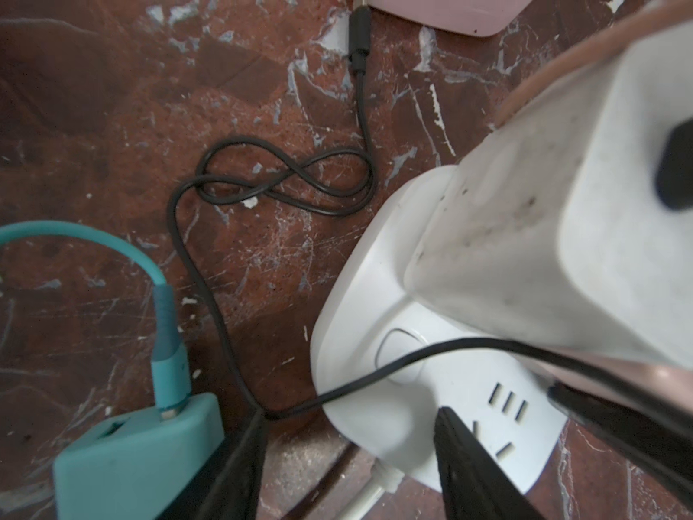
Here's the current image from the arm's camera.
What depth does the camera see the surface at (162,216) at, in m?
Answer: 0.110
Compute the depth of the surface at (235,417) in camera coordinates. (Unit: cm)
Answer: 11.4
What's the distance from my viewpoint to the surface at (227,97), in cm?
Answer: 11.5
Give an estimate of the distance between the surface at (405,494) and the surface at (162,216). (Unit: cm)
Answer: 14.7
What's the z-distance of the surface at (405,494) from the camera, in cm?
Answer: 12.7
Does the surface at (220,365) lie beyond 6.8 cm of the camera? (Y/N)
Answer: Y.
